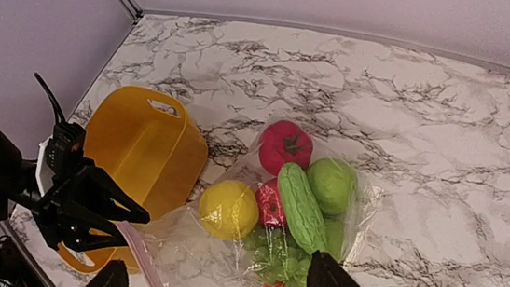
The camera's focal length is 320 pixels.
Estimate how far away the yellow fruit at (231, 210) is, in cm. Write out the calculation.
Physical size ~ 7.5 cm
Opposite edges: (199, 210), (258, 210)
Apparent size = 258 - 199 = 59 px
Distance from the camera = focal length * physical size / apparent size = 320 * 7.5 / 59 = 40.7 cm
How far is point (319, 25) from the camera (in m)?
0.630
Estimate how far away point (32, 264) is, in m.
0.589
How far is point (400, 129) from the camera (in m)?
0.442
